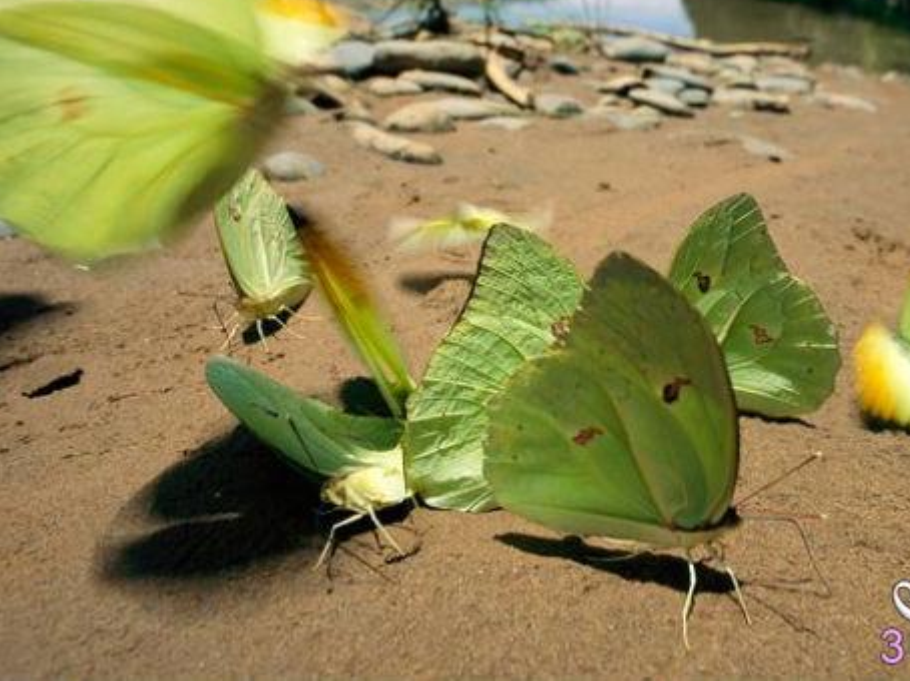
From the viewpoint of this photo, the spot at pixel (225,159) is 14 cm away.
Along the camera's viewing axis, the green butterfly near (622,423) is 15 cm out.
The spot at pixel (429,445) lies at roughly 16 cm from the camera.
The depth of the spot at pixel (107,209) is 15 cm.
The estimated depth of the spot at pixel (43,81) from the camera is 14 cm.
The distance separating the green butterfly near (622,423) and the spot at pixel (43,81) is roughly 8 cm.
